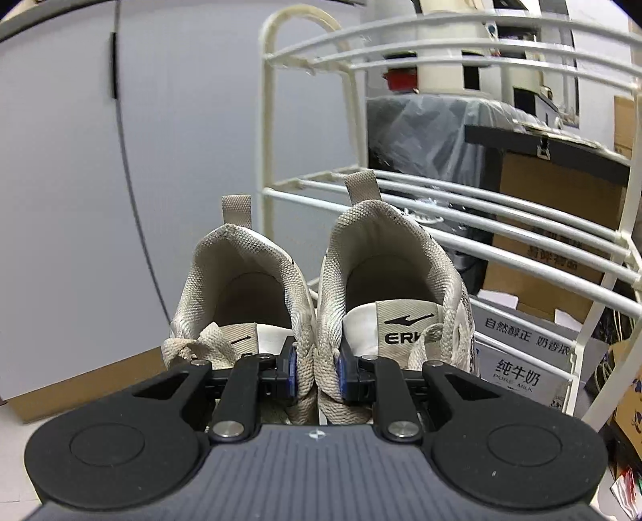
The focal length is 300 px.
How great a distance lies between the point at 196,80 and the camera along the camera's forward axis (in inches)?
14.77

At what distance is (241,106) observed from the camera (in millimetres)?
436

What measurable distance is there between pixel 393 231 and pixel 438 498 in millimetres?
141

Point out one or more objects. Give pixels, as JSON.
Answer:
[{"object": "white wire shoe rack", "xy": [461, 200]}]

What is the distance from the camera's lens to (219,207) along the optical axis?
0.489 m

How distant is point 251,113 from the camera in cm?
45.1

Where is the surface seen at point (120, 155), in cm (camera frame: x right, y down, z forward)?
(-30.4, -17.7, 35.7)

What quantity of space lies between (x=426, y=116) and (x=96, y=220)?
27.92 inches

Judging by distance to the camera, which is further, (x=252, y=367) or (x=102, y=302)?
(x=102, y=302)

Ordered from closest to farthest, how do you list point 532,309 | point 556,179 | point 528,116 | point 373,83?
point 556,179 < point 532,309 < point 528,116 < point 373,83

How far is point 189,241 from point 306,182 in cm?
24.4

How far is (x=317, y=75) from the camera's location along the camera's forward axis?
48.3cm

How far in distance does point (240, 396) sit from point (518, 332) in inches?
19.02

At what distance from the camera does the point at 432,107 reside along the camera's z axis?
1.915ft

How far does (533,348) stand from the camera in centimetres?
38.3

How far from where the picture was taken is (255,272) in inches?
7.04

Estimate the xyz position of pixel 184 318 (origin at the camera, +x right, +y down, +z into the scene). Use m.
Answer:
(-0.071, 0.025, 0.144)

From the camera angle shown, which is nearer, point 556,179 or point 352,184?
point 352,184
